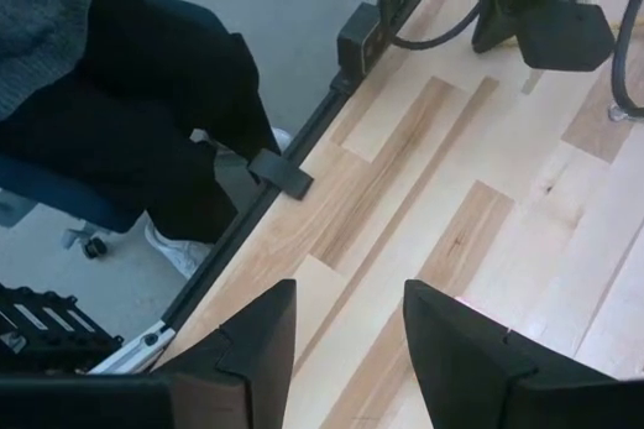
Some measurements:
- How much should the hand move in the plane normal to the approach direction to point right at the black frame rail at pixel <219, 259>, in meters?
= 0.096 left, 0.100 down
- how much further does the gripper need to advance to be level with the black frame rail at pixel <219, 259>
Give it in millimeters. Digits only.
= 233
